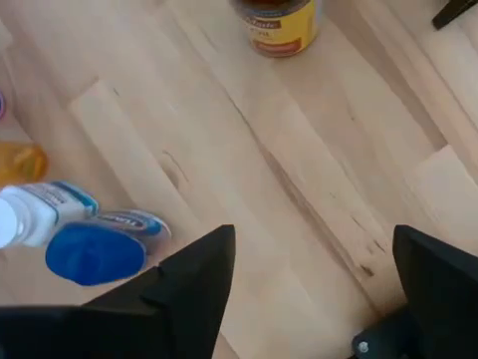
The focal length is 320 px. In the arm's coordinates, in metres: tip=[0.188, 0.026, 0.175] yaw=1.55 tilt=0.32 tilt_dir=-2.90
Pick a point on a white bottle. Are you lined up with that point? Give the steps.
White bottle: pixel (18, 215)
Where the gripper would land: (317, 191)
Gap right in the image ≈ -0.219 m
Gap up in the image ≈ -0.014 m
Image right, in the arm's axes = (cos(yaw), sin(yaw)) = (cos(1.55), sin(1.55)) = (0.021, 1.000)
Image up, in the arm's axes = (-sin(yaw), cos(yaw)) = (-1.000, 0.021)
Move = gap right × image right + gap up × image up = -0.219 × (0.021, 1.000) + (-0.014) × (-1.000, 0.021) = (0.009, -0.219) m
New position = tip + move = (0.188, 0.026) + (0.009, -0.219) = (0.197, -0.193) m
Distance to move = √(0.009² + (-0.219)²) = 0.219 m
Lined up (within 0.02 m)? 0.219 ≥ 0.02, so no
